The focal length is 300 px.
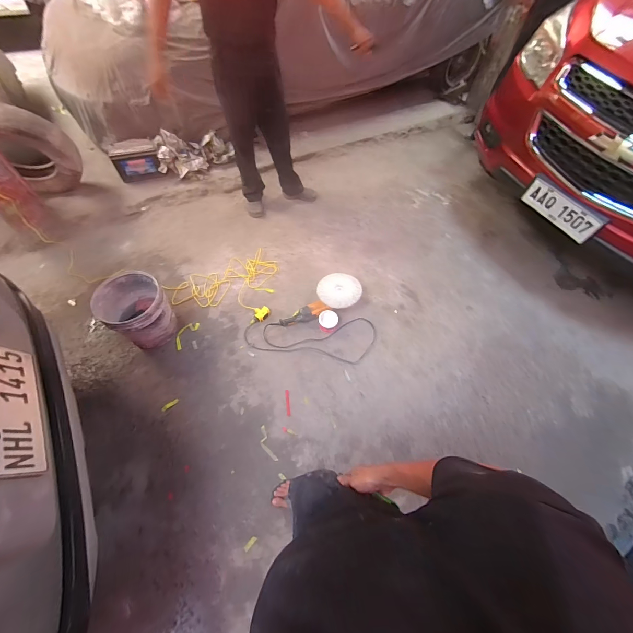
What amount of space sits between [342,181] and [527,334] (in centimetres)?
169.3

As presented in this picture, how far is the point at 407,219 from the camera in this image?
2.230 meters

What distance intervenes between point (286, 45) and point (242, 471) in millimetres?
2616

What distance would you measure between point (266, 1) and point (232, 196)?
3.426ft

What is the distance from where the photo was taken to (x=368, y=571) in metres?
0.268

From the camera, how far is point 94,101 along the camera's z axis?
1.909 m

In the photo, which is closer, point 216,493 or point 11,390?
point 11,390

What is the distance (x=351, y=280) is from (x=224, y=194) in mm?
1187

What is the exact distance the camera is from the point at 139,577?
109.0 centimetres

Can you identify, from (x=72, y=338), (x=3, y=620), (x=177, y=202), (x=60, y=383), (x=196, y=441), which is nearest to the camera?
(x=3, y=620)

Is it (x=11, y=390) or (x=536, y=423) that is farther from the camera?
(x=536, y=423)

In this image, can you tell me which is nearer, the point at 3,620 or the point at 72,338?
the point at 3,620

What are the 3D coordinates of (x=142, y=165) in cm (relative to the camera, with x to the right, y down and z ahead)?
(-120.1, -103.9, 206.2)

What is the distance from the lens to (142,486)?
4.079ft

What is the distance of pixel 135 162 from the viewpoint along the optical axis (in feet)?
6.706

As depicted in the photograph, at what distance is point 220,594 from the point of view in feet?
3.566

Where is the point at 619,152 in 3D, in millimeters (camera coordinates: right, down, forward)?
(1276, -690, 1262)

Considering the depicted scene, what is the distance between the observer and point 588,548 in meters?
0.190

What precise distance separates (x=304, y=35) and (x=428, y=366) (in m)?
2.310

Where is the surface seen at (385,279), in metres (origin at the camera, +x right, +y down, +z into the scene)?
(0.432, -0.235, 1.881)

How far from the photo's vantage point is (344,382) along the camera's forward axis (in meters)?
1.519

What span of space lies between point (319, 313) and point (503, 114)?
1482 millimetres

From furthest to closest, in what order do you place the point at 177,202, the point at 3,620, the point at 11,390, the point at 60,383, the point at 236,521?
1. the point at 177,202
2. the point at 236,521
3. the point at 60,383
4. the point at 11,390
5. the point at 3,620
